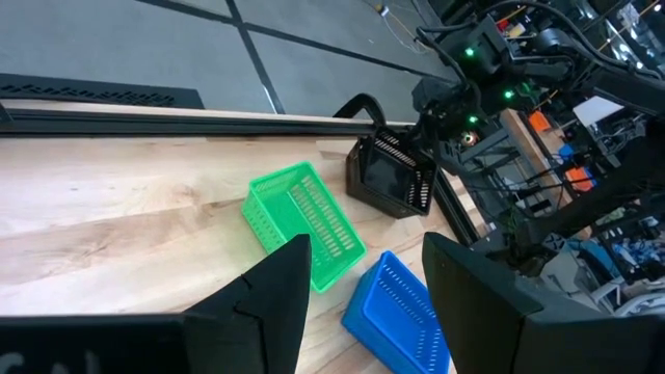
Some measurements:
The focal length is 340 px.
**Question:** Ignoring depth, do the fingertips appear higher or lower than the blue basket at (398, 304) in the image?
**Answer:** higher

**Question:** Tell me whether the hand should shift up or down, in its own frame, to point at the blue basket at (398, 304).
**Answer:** down

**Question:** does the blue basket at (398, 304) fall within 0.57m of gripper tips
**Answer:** yes

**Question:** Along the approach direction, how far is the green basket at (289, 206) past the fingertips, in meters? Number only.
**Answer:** 0.351

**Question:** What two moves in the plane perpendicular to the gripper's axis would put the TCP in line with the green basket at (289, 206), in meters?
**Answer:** 0.078 to the left, 0.131 down

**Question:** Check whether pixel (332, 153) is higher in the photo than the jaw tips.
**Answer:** yes

